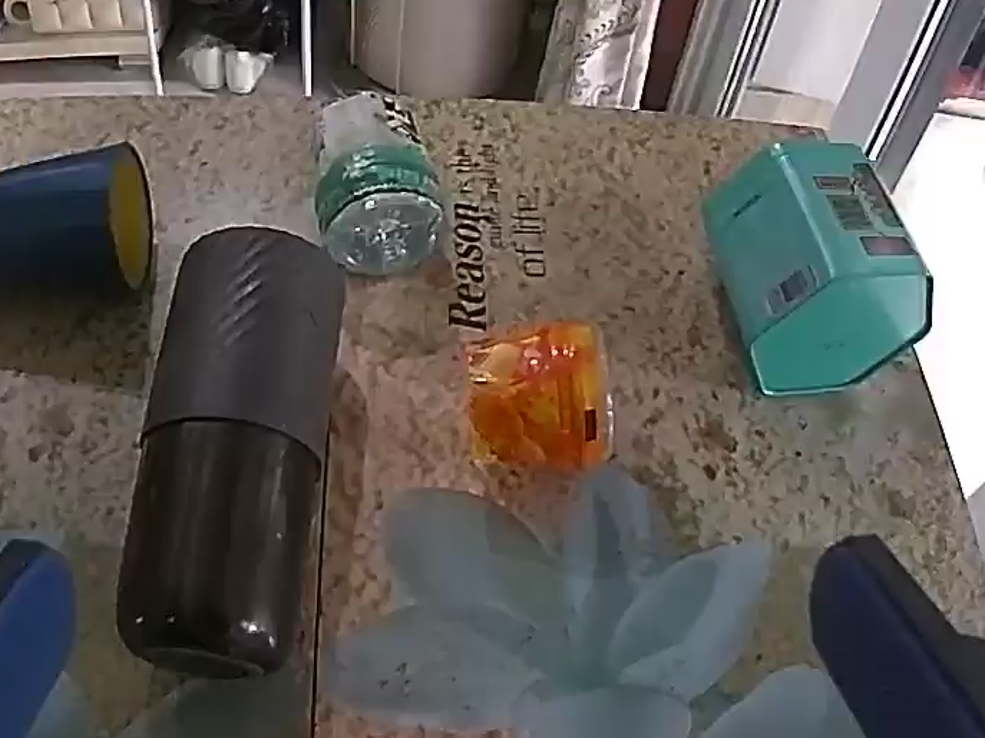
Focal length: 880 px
Q1. After rotating the frame by 180°, which direction from the black flask, right or left, would you look to find the dark blue cup?
(a) left
(b) right
A1. b

Q2. If a cloth were dragged sideways across the view toward the left, which would be the final one it met, the orange jar or the green-labelled plastic bottle at pixel 380,185?
(a) the green-labelled plastic bottle
(b) the orange jar
A2. a

Q3. Cutting a strip off one side of this photo to lose the green-labelled plastic bottle at pixel 380,185 but keep the dark blue cup, which side should I cut, right or left?
(a) right
(b) left
A3. a

Q4. If this photo were rotated 180 degrees, would the black flask end up right of centre?
(a) no
(b) yes
A4. b

